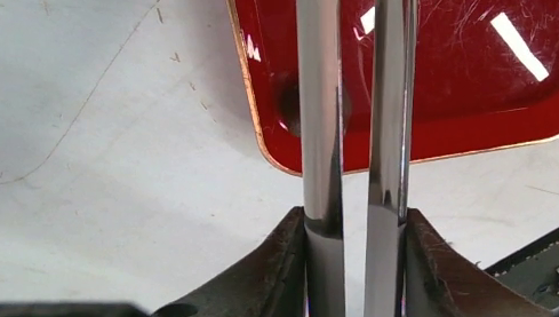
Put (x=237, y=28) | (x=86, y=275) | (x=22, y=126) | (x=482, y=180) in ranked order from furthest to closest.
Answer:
(x=86, y=275), (x=482, y=180), (x=22, y=126), (x=237, y=28)

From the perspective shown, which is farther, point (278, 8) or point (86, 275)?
point (86, 275)

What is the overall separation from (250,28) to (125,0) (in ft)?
0.148

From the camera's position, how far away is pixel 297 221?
12.7 cm

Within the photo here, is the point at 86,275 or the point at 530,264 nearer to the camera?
the point at 86,275

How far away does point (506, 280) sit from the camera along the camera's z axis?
0.387 meters

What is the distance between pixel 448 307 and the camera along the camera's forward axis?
0.072 meters

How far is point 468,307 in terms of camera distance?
0.071m

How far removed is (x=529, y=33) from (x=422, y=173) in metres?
0.100

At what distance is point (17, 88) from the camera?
0.214 meters

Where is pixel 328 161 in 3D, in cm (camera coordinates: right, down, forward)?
(1.1, 0.1, 11.0)

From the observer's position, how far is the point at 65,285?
1.056 feet

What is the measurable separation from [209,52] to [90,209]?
0.385 ft

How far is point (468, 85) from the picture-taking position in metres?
0.229

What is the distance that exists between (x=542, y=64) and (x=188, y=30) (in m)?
0.165

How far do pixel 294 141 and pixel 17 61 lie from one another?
4.42 inches

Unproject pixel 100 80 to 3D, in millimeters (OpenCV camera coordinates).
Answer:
(-71, -32, 214)

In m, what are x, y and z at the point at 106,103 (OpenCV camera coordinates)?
(-0.071, -0.023, 0.223)

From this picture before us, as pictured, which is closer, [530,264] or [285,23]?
[285,23]

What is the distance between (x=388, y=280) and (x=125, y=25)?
0.139m

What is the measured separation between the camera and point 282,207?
0.287 m

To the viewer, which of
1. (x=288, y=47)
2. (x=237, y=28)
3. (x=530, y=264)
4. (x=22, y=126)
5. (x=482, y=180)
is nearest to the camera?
(x=237, y=28)

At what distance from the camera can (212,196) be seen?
0.899 feet
